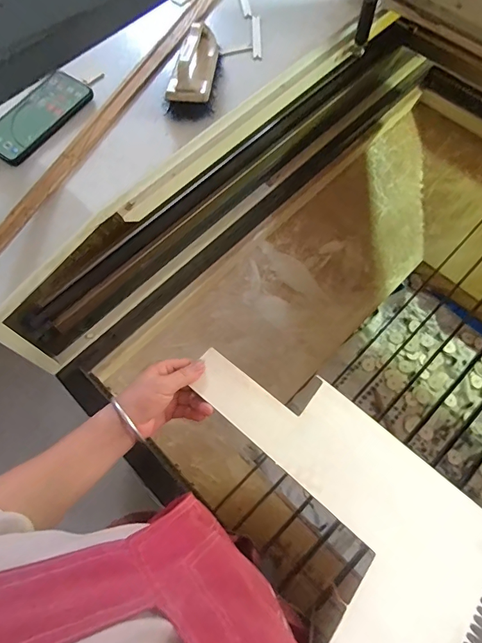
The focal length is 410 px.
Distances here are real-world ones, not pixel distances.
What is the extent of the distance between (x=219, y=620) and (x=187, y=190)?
676mm

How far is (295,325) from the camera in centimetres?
94.6

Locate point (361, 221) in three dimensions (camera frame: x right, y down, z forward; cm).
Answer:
(29.6, -24.7, 101.3)

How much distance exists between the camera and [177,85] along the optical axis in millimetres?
530

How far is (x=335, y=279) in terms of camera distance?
982 millimetres

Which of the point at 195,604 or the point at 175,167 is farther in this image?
the point at 175,167

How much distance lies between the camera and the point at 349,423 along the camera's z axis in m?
0.556

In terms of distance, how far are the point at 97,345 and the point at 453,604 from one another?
637 mm

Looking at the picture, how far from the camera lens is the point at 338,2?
66.5 centimetres

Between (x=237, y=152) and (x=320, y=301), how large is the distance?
385 millimetres

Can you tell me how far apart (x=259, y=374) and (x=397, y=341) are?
0.408 metres

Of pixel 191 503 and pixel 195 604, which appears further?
pixel 191 503

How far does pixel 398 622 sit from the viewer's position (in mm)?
460

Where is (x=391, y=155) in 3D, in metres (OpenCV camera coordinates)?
(0.377, -0.418, 1.039)

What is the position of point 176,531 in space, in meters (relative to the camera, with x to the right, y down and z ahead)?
(-0.051, 0.165, 0.321)

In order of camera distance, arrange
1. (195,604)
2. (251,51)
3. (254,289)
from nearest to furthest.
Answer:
(195,604) < (251,51) < (254,289)

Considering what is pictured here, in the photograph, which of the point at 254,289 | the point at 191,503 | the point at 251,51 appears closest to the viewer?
the point at 191,503

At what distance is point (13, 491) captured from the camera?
0.429 metres

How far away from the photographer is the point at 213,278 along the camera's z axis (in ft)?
2.809

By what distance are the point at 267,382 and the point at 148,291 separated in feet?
1.086

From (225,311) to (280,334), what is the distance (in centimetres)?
14.4

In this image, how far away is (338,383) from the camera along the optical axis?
1035mm

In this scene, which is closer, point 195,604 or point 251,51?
point 195,604
